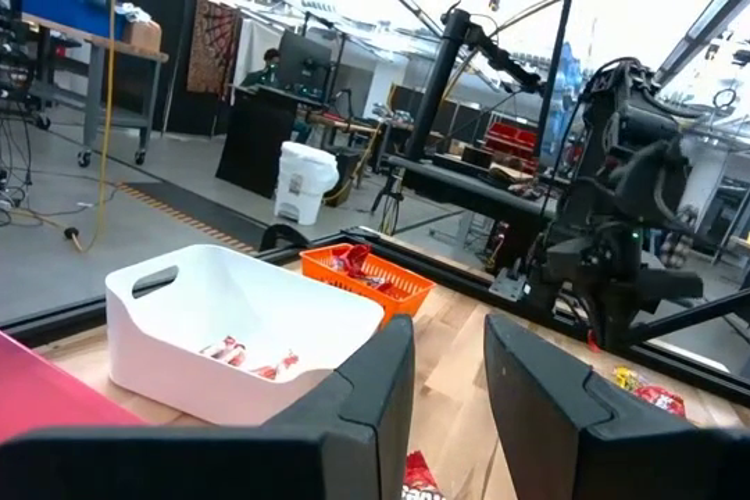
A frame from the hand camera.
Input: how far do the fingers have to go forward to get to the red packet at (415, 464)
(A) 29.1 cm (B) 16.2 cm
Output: (B)
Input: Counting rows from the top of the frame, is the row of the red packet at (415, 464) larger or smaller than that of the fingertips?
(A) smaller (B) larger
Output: (B)
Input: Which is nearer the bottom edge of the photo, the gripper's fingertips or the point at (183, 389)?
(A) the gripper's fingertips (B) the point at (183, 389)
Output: (B)
